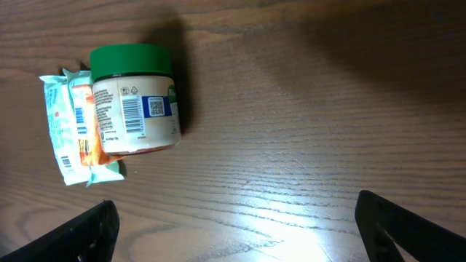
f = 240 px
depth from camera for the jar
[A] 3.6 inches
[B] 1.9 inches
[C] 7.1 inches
C

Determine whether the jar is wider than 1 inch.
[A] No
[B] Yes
B

